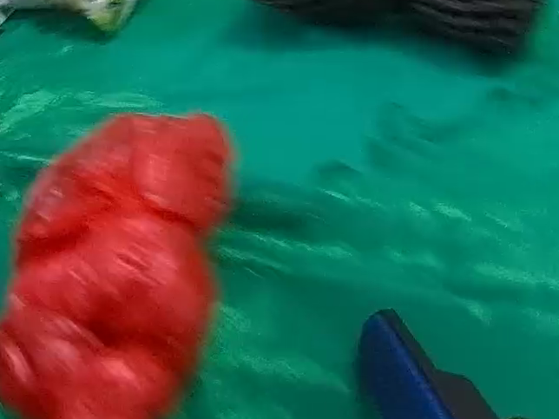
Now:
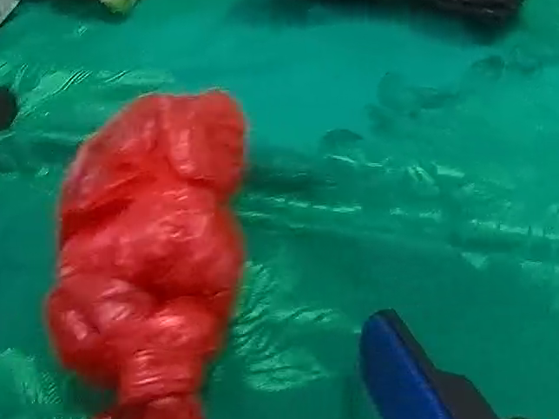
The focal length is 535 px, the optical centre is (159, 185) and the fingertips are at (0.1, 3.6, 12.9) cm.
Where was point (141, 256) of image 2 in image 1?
[94, 292]
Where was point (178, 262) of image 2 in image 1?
[134, 302]
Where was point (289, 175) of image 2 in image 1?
[275, 210]
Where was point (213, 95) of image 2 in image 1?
[197, 120]
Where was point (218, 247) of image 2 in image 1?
[183, 288]
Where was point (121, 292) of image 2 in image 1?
[66, 332]
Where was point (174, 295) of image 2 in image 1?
[125, 339]
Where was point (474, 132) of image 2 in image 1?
[479, 167]
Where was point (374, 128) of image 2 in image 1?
[370, 161]
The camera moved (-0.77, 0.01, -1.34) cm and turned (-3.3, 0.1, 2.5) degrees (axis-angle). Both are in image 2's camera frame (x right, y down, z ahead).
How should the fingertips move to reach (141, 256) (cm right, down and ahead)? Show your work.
Same point in image 1: (94, 292)
Lens distortion: small
With the camera's turn undone = (94, 292) rotated by (3.3, -0.1, -2.5) degrees = (98, 263)
Disparity in x = 98 - 141 = -43 px
Pixels from centre = 98 - 159 = -61 px
Depth = (focal length · move right - pixels from centre · move ahead) / disparity = (535 · (-0.77) - (-61) · (-1.34)) / (-43) = (-411.95 - 81.74) / (-43) = -493.69 / (-43) = 11.5 cm
Right of the camera = (x - centre x) · depth / focal length = (141 - 159) · 11.5 / 535 = -0.4 cm
Down from the camera = (y - centre y) · depth / focal length = (256 - 185) · 11.5 / 535 = 1.5 cm
From the fingertips = (right, down, depth) - fingertips = (-0.4, 1.5, 11.5) - (0.1, 3.6, 12.9) = (-0.5, -2.1, -1.4) cm
Would the fingertips close on that exact spot? no
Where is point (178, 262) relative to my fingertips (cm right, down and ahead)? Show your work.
Same point in image 1: (134, 302)
Lens distortion: small
With the camera's turn undone = (134, 302) rotated by (3.3, -0.1, -2.5) degrees = (138, 271)
Disparity in x = 138 - 178 = -40 px
Pixels from centre = 138 - 159 = -21 px
Depth = (focal length · move right - pixels from centre · move ahead) / disparity = (535 · (-0.77) - (-21) · (-1.34)) / (-40) = (-411.95 - 28.14) / (-40) = -440.09 / (-40) = 11.0 cm
Right of the camera = (x - centre x) · depth / focal length = (178 - 159) · 11.0 / 535 = 0.4 cm
Down from the camera = (y - centre y) · depth / focal length = (262 - 185) · 11.0 / 535 = 1.6 cm
From the fingertips = (right, down, depth) - fingertips = (0.4, 1.6, 11.0) - (0.1, 3.6, 12.9) = (0.3, -2.0, -1.9) cm
Would the fingertips close on that exact spot? no
